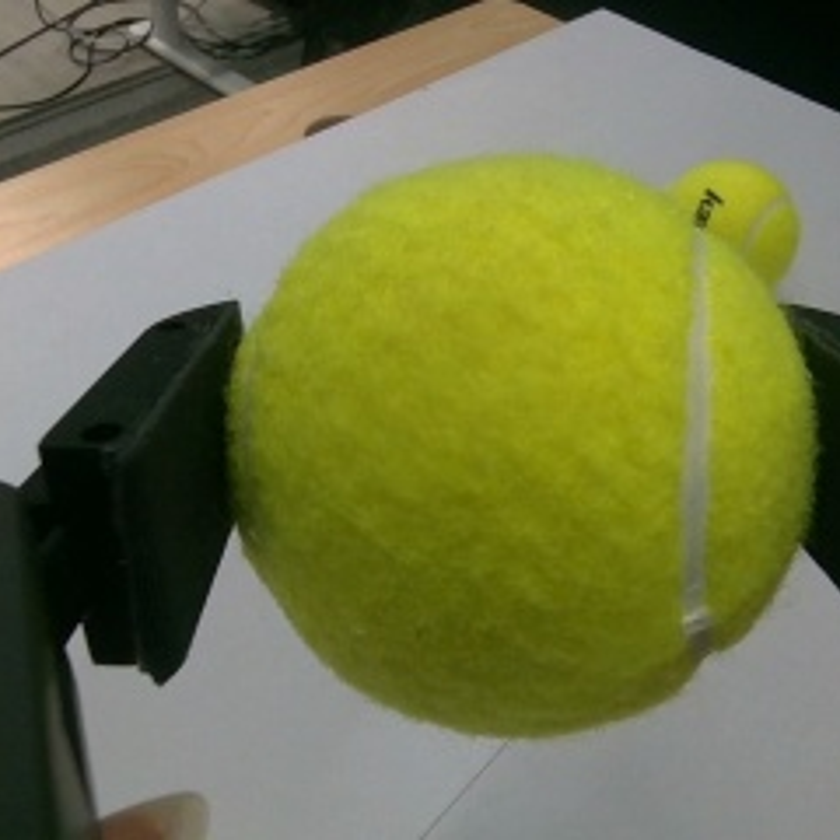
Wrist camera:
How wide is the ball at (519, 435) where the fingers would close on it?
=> Somewhere near 0.065 m.
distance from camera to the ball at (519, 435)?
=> About 0.070 m.
